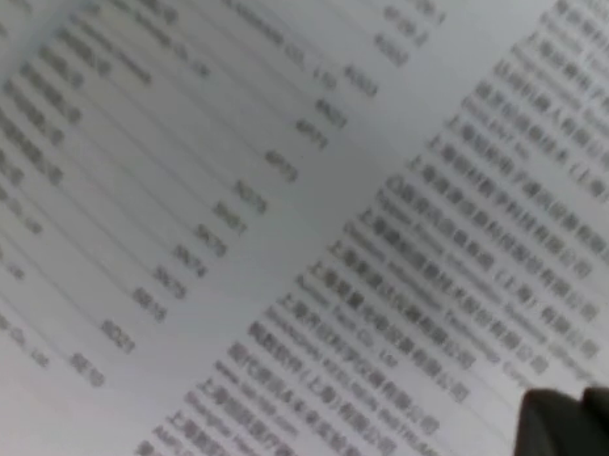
Let me know the depth of the surface at (521, 15). I need it in centimeters. Number only. Answer: 16.1
Not the pixel distance, the real one: how far is the surface at (253, 59) from the surface at (431, 211)? I need it in centimeters. Number only. Answer: 4.7
Work out how far the surface at (529, 364) is from the surface at (244, 326). I need it in centimeters. Number only. Answer: 5.5
How far is the surface at (431, 211) from where the picture was taken? I need it in centimeters. Number only. Answer: 15.8
What distance separates the surface at (253, 59) from the camera? I need it in centimeters. Number only. Answer: 16.3
So how far is the surface at (121, 413) from the surface at (521, 15)? I need it in centimeters. Number only. Answer: 11.3
